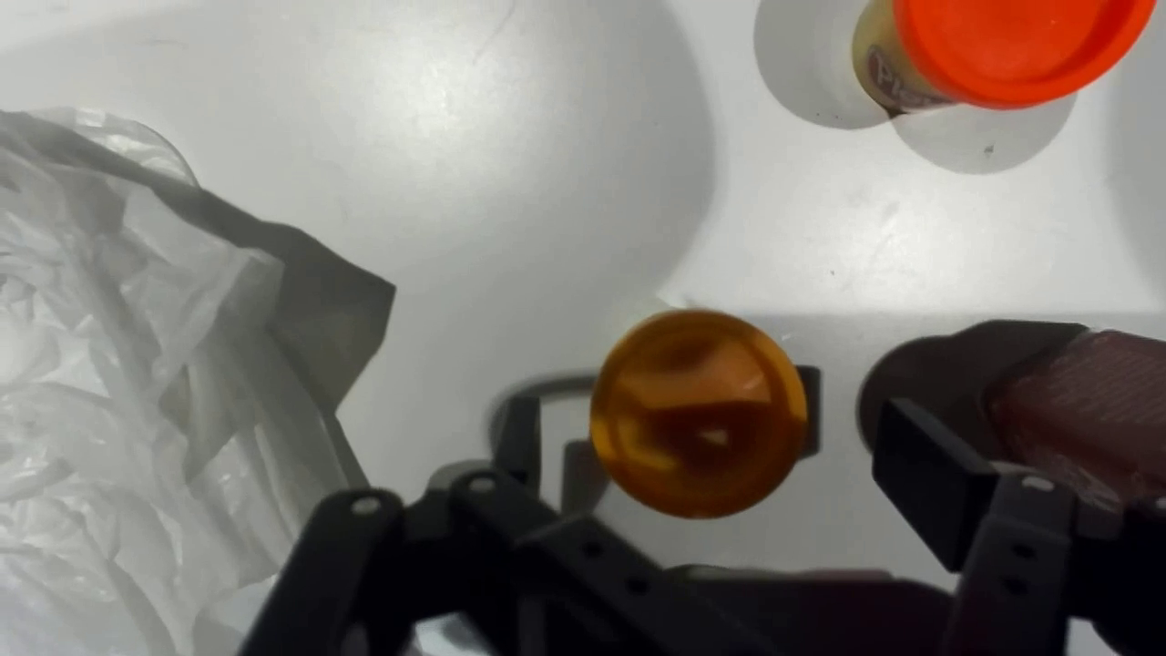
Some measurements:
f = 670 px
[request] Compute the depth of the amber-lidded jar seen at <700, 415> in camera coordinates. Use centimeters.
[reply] 16.5 centimeters
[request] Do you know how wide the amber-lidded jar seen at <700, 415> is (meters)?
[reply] 0.052 meters
